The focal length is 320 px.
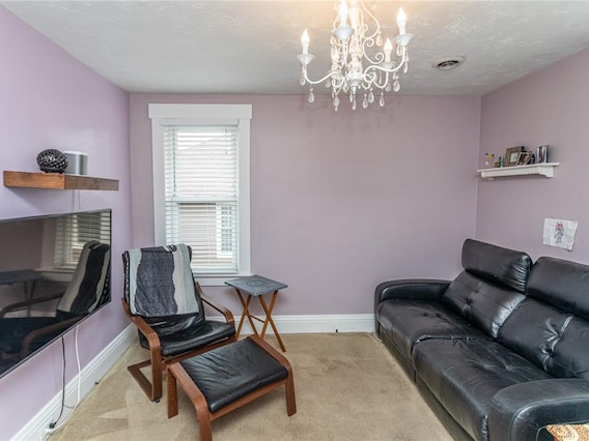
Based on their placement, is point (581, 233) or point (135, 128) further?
point (135, 128)

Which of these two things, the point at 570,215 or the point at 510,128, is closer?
the point at 570,215

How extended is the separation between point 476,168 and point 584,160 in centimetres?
121

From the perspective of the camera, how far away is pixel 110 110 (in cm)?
274

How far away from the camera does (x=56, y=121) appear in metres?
2.02

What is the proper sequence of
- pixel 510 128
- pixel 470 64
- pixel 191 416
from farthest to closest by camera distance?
pixel 510 128 > pixel 470 64 > pixel 191 416

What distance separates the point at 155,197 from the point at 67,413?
190cm

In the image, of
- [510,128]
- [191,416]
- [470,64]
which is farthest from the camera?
[510,128]

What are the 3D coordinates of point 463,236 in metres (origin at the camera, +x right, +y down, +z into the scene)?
(1.80, 0.17, 3.52)

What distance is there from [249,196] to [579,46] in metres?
2.75

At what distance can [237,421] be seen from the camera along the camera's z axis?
2.05 metres

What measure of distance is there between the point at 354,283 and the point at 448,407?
166 centimetres

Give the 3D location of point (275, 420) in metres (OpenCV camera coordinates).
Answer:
(-0.13, 1.30, 2.08)

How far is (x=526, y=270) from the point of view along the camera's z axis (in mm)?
2390

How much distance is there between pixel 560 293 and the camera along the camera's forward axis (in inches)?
80.9

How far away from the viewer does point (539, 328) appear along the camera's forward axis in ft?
6.80

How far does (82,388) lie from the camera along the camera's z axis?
2284mm

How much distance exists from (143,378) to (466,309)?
2.66 metres

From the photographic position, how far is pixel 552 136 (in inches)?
99.4

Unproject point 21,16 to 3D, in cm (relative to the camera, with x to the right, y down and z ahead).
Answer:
(-149, -111, 169)

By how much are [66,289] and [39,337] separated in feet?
0.98

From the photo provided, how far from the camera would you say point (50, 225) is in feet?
5.63

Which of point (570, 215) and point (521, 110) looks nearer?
point (570, 215)
